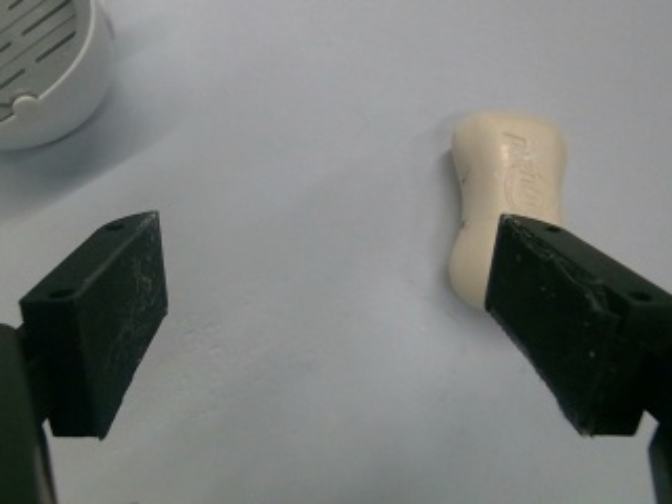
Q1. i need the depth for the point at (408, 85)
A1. 24.3 centimeters

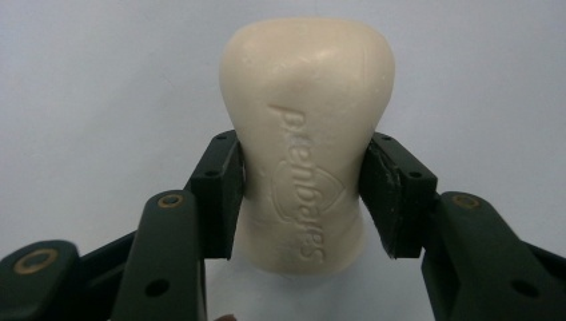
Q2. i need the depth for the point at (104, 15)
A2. 14.3 centimeters

